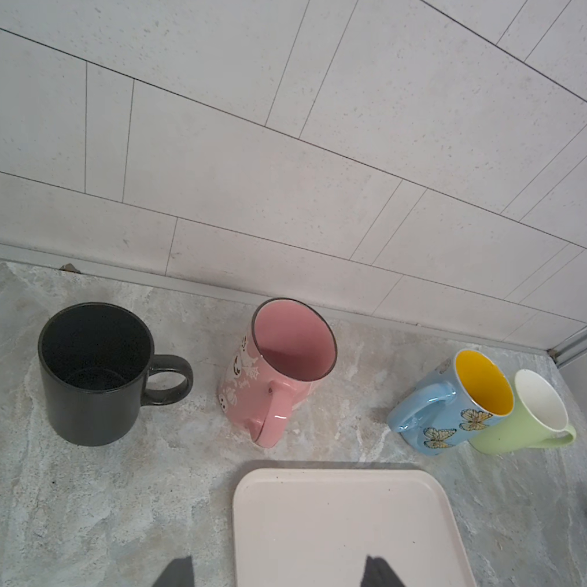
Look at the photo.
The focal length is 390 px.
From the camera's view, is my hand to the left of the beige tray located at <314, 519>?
yes
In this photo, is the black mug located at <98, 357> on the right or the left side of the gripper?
left
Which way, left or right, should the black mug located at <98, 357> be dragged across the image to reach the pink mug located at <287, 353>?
right
